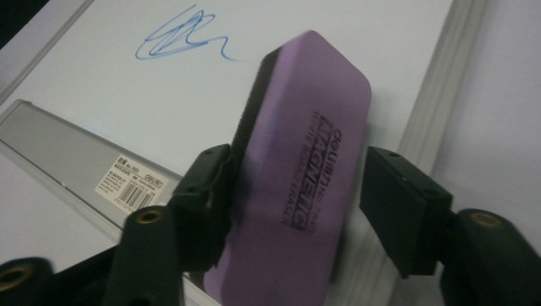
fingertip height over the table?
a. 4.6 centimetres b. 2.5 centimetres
a
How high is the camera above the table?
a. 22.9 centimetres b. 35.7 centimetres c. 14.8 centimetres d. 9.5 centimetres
c
